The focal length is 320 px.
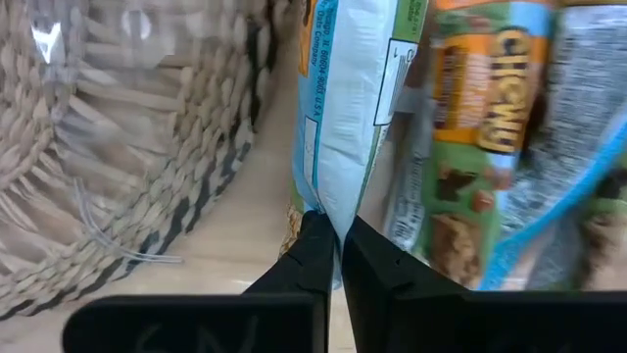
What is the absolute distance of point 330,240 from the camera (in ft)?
0.272

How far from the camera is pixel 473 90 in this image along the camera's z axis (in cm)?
8.9

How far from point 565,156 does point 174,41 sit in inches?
4.96

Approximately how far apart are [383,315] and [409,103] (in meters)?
0.075

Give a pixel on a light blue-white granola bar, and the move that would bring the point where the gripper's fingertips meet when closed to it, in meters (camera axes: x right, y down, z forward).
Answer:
(338,109), offset (-0.004, -0.037, -0.022)

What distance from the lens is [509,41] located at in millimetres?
85

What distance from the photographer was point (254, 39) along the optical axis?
0.106 metres

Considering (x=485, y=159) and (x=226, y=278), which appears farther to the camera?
(x=226, y=278)

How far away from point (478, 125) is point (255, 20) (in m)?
0.077

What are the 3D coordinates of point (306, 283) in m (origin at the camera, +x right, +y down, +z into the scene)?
(-0.001, 0.020, 0.061)

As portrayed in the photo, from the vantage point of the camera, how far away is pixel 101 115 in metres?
0.113

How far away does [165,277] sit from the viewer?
153mm

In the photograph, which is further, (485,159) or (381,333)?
(485,159)

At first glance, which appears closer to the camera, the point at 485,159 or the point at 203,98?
the point at 485,159

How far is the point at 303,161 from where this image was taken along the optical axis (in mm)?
100

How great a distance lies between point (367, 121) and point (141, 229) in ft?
0.355

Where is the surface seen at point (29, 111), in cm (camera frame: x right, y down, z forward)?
(-10.0, -2.3, 11.1)

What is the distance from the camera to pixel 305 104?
9.2 centimetres
